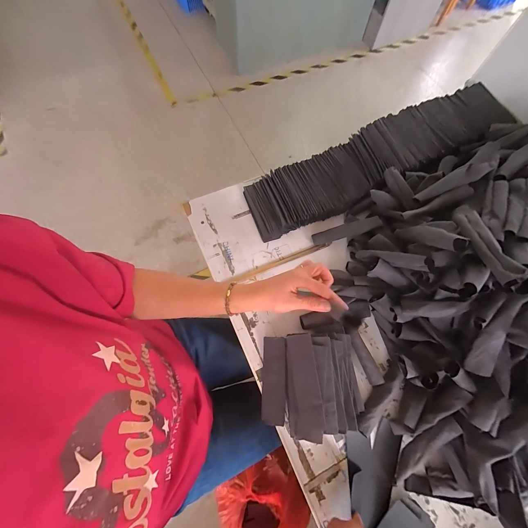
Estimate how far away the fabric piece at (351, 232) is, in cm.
54.6
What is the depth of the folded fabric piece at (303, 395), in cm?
42.0
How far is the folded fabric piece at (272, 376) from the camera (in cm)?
45.3
